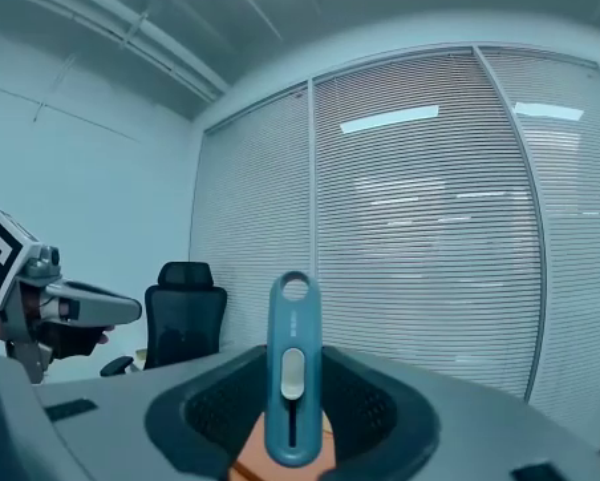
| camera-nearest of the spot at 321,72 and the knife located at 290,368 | the knife located at 290,368 |
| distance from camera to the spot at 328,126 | 1.096 m |
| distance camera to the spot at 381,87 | 0.976 m |
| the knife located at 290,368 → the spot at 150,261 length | 1.768 m |
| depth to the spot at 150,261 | 1.394 m |
